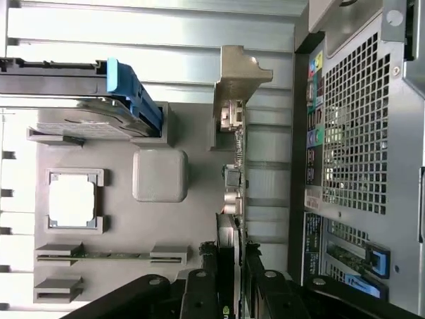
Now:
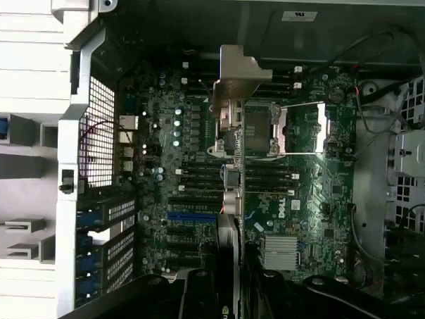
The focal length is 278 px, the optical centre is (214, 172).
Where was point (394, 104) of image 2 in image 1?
out of view
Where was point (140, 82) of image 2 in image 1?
hidden
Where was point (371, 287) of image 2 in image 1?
out of view
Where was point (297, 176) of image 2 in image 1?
out of view
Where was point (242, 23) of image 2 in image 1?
out of view
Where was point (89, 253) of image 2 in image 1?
hidden
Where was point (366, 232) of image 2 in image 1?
out of view
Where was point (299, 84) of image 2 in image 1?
out of view
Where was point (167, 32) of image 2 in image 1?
out of view
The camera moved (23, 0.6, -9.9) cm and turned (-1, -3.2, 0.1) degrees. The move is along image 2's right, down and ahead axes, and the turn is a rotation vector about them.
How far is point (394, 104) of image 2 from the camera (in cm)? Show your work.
Same point in image 1: out of view, so can't triangulate
Depth ≈ 37.3 cm
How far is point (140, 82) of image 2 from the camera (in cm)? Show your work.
Same point in image 1: hidden, so can't triangulate
Depth ≈ 36.7 cm
